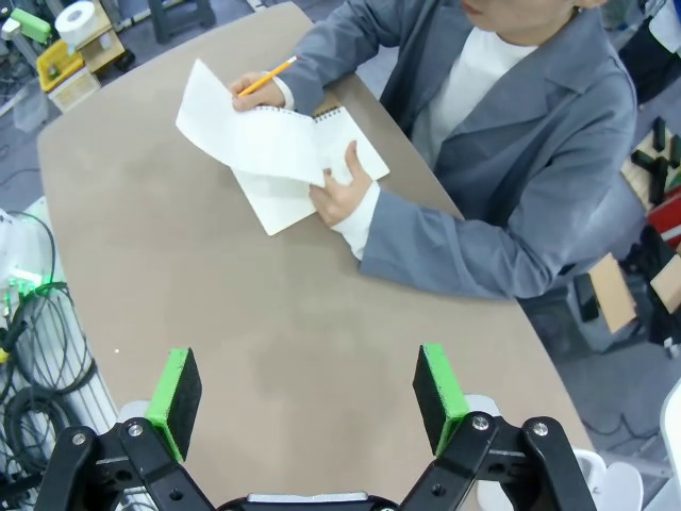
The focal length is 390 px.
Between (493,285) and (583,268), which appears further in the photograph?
(583,268)

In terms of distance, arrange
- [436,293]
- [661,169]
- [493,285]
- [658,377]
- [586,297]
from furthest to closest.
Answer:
[661,169]
[658,377]
[586,297]
[436,293]
[493,285]

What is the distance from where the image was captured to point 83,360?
0.605 metres

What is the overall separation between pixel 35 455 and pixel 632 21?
404.1cm

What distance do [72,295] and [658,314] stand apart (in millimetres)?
1631

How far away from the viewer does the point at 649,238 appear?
1.093 meters

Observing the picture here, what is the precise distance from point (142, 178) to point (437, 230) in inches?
18.14

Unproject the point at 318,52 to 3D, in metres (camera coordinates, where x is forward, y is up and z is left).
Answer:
(0.559, 0.339, 0.036)

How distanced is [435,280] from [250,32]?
578 mm

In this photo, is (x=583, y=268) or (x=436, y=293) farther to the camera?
(x=583, y=268)

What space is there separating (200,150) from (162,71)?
0.218m

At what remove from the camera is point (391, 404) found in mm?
495

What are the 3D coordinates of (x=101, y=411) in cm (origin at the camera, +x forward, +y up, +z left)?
(58.8, -27.6, 44.7)

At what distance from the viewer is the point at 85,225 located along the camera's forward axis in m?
0.533

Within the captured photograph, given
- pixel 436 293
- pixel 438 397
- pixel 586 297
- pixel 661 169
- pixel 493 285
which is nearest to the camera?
pixel 438 397

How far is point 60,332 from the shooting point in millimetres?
618

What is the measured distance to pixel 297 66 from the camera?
1.765 ft

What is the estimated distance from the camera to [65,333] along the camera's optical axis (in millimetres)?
618

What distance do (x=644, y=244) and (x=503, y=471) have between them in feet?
4.871

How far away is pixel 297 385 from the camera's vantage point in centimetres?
49.5

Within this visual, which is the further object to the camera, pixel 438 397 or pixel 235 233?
pixel 235 233

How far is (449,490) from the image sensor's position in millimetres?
72

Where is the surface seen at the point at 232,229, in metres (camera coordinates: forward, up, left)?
(0.544, 0.049, 0.157)
